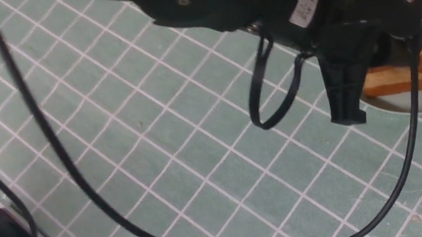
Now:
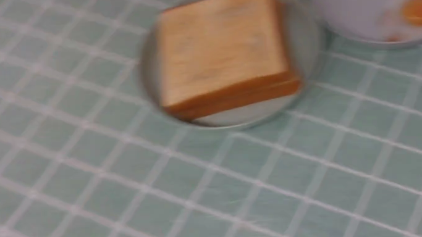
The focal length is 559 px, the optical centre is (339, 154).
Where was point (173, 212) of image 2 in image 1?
[354, 190]
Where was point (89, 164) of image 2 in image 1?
[279, 130]
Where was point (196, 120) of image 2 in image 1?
[381, 100]
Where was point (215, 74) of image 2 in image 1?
hidden
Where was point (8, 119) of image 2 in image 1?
[212, 75]
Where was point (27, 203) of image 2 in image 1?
[226, 160]
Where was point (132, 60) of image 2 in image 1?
hidden
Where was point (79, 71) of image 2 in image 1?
hidden
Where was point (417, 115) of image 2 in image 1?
out of view
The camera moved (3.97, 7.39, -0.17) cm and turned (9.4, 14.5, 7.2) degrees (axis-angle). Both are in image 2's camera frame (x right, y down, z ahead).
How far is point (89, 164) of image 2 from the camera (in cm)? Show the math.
Same point in image 1: (279, 130)
Lens distortion: small
With the camera's turn undone = (279, 130) rotated by (-9.4, -14.5, -7.2) degrees = (131, 241)
Disparity in y = 241 - 164 = 77 px
Pixels from centre = 241 - 154 = 87 px
Depth = (focal length * move down - pixels from centre * move ahead) / disparity = (559 * 7.39 - 87 * (-0.17)) / 77 = (4131.01 - (-14.79)) / 77 = 4145.8 / 77 = 53.8 cm
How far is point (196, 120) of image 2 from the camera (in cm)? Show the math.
Same point in image 1: (381, 100)
Lens distortion: small
With the camera's turn undone = (381, 100) rotated by (-9.4, -14.5, -7.2) degrees = (237, 196)
Disparity in y = 196 - 120 = 76 px
Pixels from centre = 196 - 154 = 42 px
Depth = (focal length * move down - pixels from centre * move ahead) / disparity = (559 * 7.39 - 42 * (-0.17)) / 76 = (4131.01 - (-7.14)) / 76 = 4138.15 / 76 = 54.4 cm
